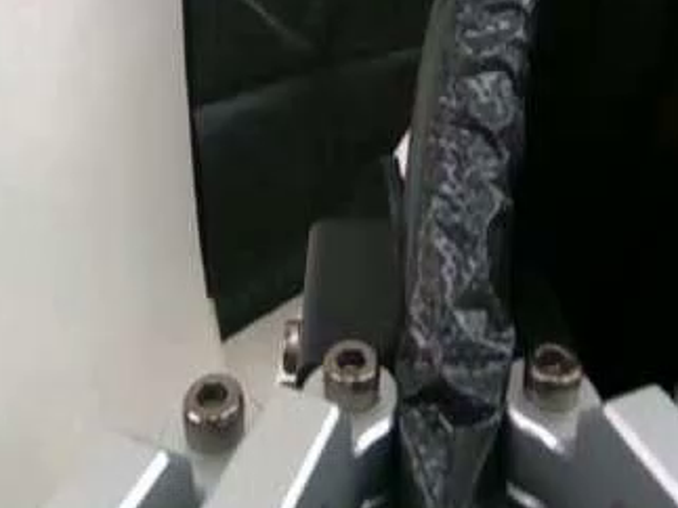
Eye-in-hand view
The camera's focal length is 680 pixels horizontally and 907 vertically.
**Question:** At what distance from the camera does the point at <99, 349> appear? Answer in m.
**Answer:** 0.472 m

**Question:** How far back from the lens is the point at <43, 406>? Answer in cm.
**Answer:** 47.6 cm

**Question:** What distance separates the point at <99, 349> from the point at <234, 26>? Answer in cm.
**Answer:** 20.3 cm

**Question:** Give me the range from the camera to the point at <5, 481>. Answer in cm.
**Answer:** 48.9 cm

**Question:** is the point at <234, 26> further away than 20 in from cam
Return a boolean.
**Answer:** False

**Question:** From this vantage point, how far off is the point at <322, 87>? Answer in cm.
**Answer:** 41.4 cm

